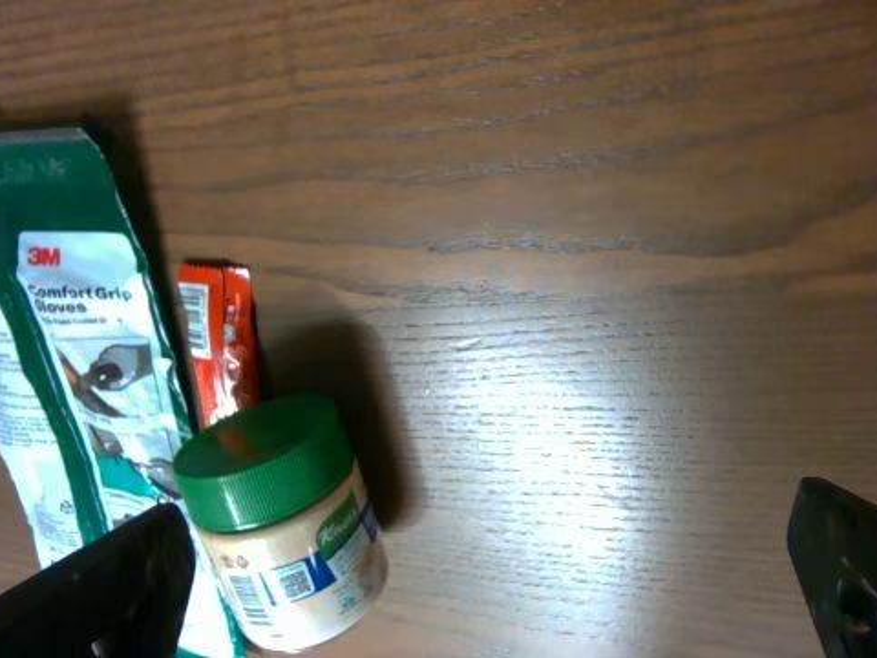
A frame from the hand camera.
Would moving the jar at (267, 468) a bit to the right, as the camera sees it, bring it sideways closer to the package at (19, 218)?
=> no
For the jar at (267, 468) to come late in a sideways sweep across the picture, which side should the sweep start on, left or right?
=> right
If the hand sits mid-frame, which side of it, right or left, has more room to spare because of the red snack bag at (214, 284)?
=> right
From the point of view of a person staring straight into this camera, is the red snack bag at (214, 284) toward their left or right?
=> right
